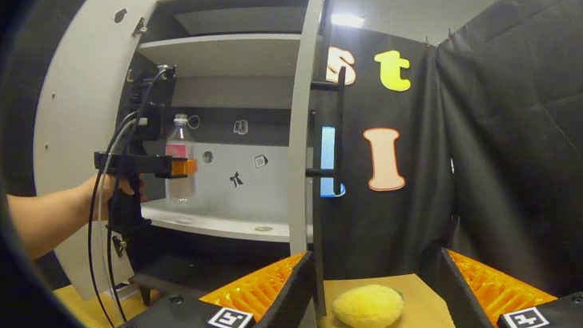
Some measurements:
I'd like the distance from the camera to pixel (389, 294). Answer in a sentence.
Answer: It's 53.3cm away.
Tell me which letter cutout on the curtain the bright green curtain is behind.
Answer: The curtain is black, not green.
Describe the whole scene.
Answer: An open white cabinet with shelves stands on the left, where a hand holds a black gripper device with orange fingers around a clear bottle. Dark curtains with colorful letter cutouts hang on the right. Along the bottom, the camera's own gripper fingers with orange pads frame a rounded yellow object on a tan surface.
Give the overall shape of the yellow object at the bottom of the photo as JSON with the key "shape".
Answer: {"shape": "oval"}
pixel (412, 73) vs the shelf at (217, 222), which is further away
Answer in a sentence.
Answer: It's pixel (412, 73).
